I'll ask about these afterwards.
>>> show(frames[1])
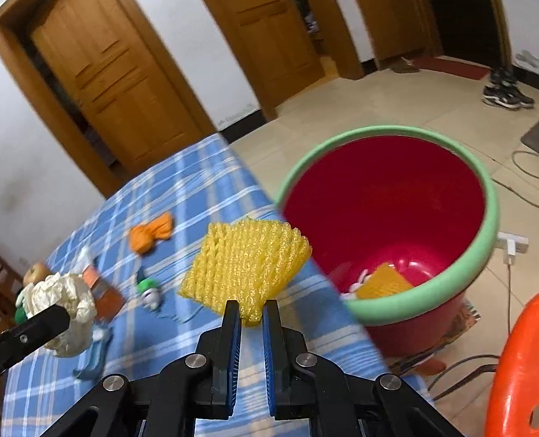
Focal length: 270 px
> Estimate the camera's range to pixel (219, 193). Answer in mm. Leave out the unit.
331
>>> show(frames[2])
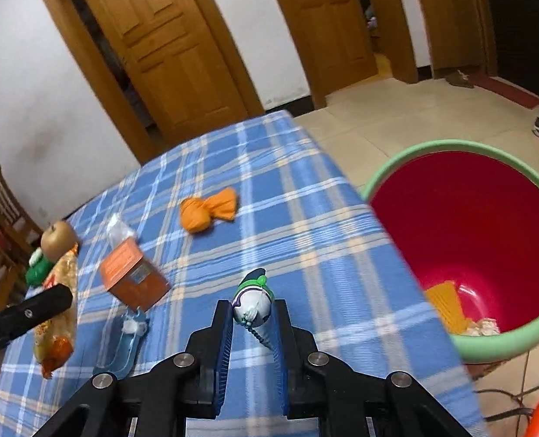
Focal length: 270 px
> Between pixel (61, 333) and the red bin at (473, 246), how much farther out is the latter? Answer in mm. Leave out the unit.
195
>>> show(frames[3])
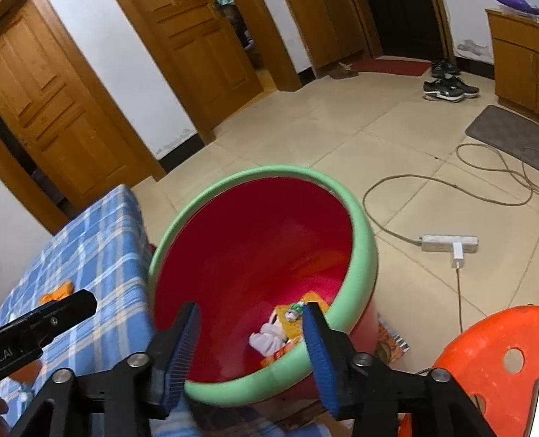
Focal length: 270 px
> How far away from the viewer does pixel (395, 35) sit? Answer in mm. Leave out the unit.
1923
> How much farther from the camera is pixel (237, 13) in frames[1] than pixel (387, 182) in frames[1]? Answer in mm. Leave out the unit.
1275
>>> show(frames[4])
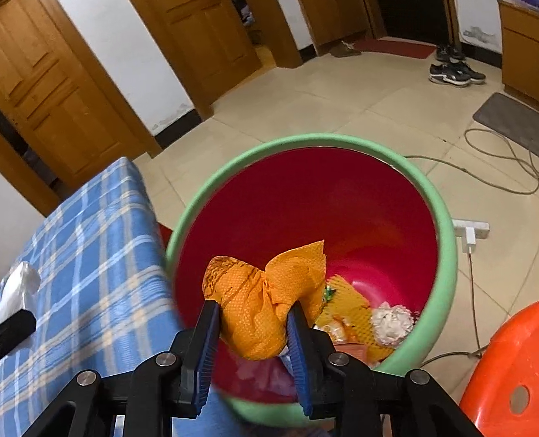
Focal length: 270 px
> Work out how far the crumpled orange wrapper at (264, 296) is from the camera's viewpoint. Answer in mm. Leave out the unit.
116
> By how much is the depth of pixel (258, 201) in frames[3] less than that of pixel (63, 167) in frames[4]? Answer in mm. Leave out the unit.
1361
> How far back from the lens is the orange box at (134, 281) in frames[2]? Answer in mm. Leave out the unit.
199
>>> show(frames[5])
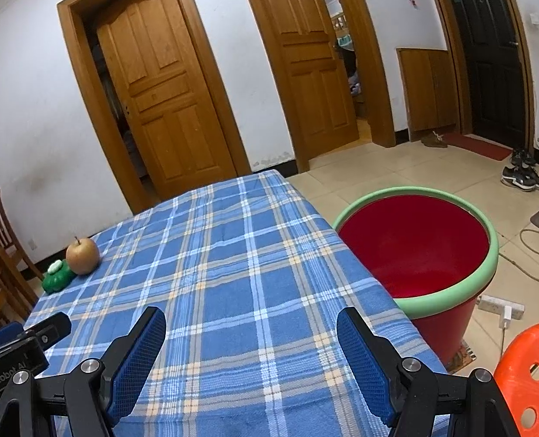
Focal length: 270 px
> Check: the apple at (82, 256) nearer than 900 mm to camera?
Yes.
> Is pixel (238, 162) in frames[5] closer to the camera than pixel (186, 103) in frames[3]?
No.
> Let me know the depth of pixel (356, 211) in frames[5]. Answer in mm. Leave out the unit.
413
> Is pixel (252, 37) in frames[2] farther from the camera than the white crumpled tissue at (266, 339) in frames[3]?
Yes.
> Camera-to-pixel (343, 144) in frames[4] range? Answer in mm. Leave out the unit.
234
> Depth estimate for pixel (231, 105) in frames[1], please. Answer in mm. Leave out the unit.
1792
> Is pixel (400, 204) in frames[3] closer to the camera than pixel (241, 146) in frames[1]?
Yes.
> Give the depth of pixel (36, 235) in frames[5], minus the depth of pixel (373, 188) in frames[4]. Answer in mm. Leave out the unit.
1488
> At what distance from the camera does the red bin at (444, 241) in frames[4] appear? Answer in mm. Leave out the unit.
133
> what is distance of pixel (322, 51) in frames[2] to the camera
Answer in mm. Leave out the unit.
1826
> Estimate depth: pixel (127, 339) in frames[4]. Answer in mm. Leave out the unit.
162
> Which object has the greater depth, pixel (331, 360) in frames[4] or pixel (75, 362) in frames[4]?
pixel (75, 362) in frames[4]
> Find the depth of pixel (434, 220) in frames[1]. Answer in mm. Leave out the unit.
338
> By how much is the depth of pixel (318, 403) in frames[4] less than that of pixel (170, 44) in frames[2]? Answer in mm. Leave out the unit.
1537
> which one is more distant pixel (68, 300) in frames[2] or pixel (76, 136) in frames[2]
pixel (76, 136) in frames[2]
